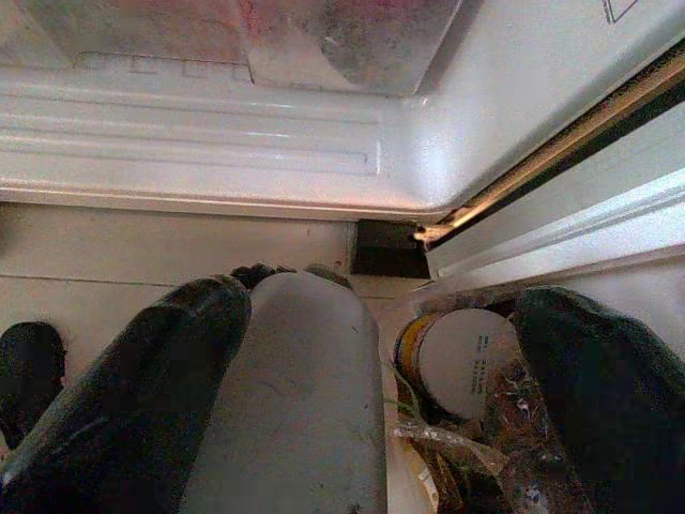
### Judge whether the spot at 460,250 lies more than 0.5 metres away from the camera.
No.

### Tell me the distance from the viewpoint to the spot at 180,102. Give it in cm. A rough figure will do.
40 centimetres.

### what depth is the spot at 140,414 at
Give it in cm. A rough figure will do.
6 centimetres.

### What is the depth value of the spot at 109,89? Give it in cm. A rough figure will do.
39 centimetres.

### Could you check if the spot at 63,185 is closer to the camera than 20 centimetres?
No.

